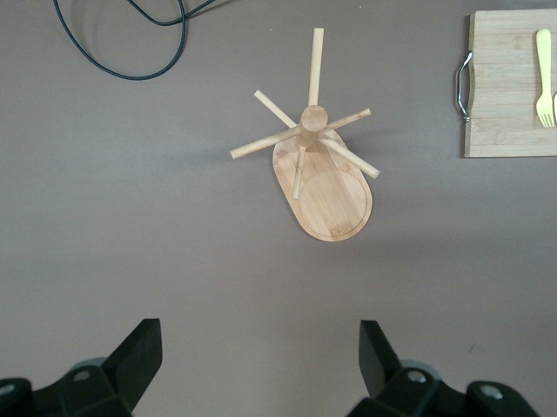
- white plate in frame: nope
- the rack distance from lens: 59 centimetres
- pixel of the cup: not in view
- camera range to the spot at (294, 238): 61 centimetres
